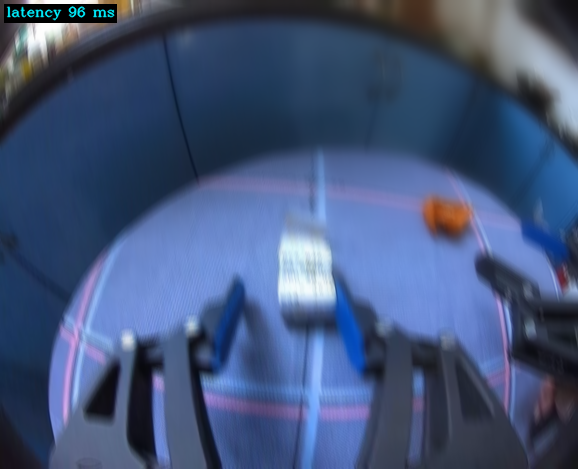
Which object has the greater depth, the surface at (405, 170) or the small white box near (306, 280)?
the surface at (405, 170)
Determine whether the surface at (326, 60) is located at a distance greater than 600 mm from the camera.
no
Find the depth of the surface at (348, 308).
around 90 mm
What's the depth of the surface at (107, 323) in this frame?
around 107 mm
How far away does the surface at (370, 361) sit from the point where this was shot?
around 62 mm
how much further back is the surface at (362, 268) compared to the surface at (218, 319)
around 59 mm
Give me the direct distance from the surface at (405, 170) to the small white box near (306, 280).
around 175 mm
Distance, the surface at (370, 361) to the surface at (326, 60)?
around 364 mm
